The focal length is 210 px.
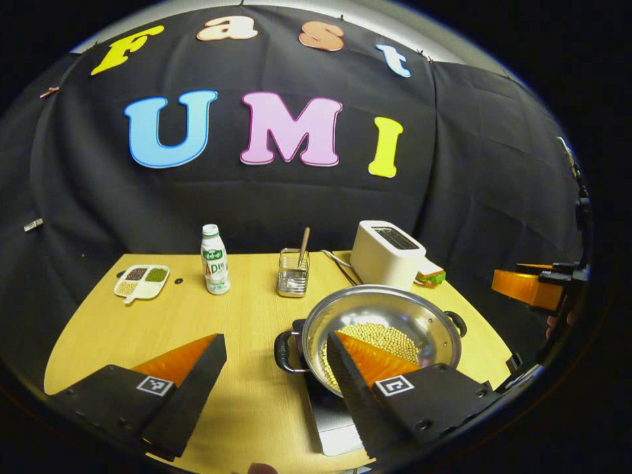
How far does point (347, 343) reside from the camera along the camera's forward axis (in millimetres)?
127

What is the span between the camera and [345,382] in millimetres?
92

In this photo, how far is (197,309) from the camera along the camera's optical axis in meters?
0.424

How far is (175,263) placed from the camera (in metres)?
0.580

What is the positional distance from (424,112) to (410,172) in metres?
0.371

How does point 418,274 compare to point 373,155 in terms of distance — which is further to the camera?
point 373,155

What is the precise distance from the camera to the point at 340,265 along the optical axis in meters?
0.691

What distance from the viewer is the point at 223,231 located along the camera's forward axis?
731 mm

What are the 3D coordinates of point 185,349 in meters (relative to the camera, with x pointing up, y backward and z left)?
(-0.081, -0.095, 0.077)

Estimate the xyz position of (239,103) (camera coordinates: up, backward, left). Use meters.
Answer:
(0.520, -0.548, 0.230)

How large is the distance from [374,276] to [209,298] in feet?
1.422

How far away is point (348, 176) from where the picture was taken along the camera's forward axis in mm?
787

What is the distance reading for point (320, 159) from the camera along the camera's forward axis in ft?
2.400

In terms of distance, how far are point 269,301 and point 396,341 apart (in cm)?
32.1

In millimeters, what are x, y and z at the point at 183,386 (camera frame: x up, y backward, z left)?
(-79, -58, 56)

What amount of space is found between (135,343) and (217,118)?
2.548 ft

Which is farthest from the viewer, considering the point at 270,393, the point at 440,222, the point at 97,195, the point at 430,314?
the point at 440,222

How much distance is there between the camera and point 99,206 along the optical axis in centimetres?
45.7

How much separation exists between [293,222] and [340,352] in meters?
0.721

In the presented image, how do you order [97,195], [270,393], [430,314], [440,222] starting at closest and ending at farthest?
1. [270,393]
2. [430,314]
3. [97,195]
4. [440,222]

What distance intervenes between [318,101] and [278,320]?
806mm

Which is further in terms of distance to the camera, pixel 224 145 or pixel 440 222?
pixel 440 222

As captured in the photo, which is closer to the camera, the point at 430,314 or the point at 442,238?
the point at 430,314
